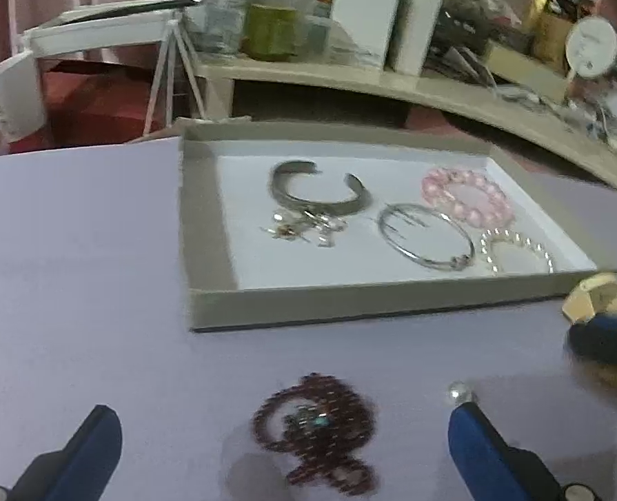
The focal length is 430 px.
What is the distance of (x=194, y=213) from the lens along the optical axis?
0.26 m

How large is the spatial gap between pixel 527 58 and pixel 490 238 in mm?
797

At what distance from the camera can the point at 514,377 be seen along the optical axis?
195 mm

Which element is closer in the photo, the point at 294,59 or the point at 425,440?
the point at 425,440

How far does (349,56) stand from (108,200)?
1.925 ft

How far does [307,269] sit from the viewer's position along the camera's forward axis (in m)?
0.23

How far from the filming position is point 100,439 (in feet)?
0.28

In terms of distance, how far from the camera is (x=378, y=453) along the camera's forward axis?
0.15 m

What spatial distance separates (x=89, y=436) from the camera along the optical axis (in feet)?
0.27

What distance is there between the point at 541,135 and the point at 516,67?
30.0 cm

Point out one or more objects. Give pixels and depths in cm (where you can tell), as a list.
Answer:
- grey tray (213, 233): 24.9 cm
- pearl bracelet (516, 253)
- silver bangle (427, 236)
- pearl earring (459, 395)
- pink bead bracelet (468, 191)
- dark red bead bracelet (313, 440)

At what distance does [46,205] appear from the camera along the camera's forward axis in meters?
0.25

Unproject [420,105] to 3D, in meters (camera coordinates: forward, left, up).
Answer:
(0.721, -0.204, 0.266)

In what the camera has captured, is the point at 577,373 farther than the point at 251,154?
No

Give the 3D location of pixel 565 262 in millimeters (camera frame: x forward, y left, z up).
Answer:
(292, -204, -5)

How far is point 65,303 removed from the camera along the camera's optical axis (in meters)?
0.19

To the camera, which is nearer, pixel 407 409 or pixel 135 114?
pixel 407 409

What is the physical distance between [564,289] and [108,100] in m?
0.65
